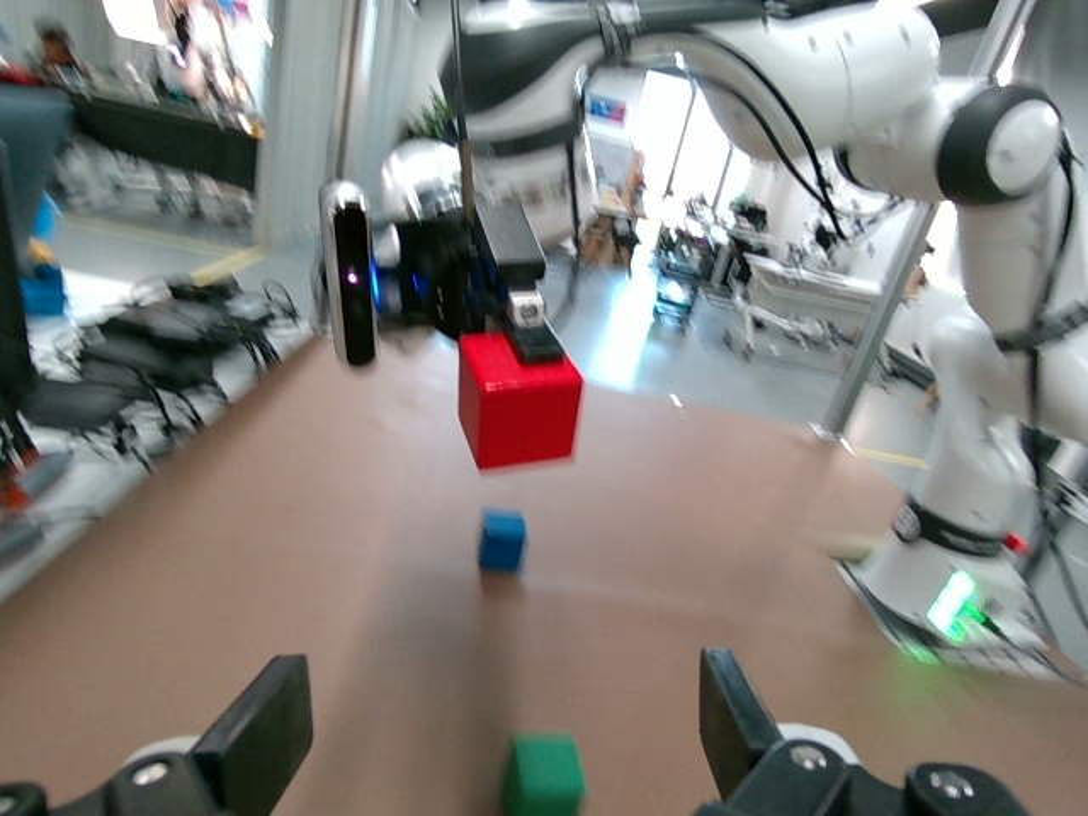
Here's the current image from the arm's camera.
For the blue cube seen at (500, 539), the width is 0.051 m.
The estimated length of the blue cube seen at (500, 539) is 0.077 m.
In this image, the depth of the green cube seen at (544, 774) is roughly 0.479 m.
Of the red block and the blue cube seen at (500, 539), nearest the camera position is the red block.
